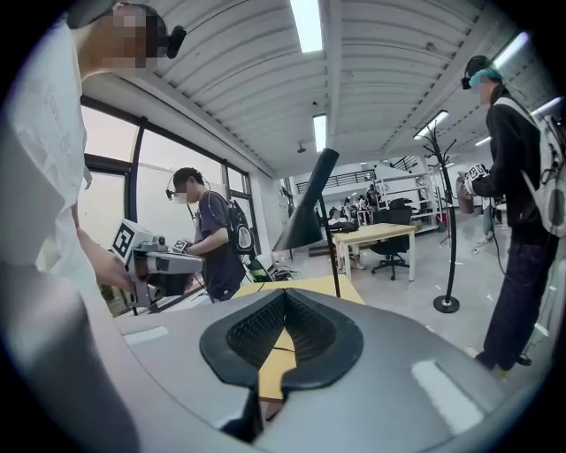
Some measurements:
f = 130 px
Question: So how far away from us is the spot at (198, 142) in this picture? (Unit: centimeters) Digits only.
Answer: 171.7

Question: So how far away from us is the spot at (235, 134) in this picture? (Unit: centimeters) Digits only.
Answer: 217.8

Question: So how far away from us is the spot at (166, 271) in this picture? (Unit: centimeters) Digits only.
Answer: 16.8

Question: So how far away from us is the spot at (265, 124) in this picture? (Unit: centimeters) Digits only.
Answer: 207.2

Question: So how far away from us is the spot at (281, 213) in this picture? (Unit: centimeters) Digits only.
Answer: 325.8

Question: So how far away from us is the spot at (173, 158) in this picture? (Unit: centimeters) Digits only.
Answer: 143.7

